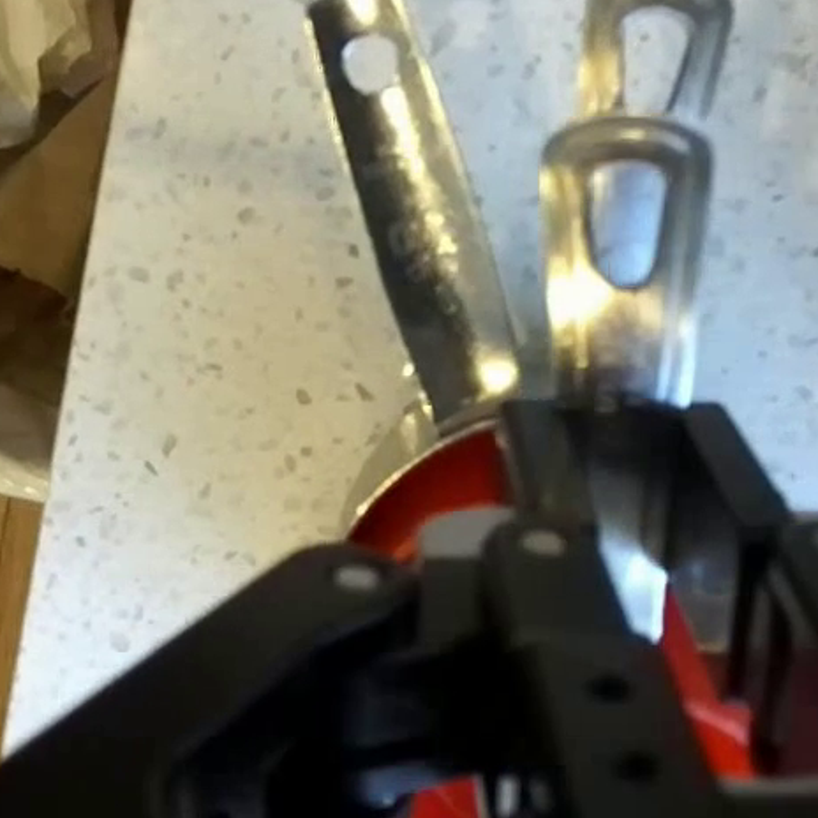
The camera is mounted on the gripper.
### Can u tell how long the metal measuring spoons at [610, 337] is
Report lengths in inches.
Approx. 1.5 inches

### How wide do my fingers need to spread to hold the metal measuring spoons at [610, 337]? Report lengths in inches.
Approx. 0.8 inches

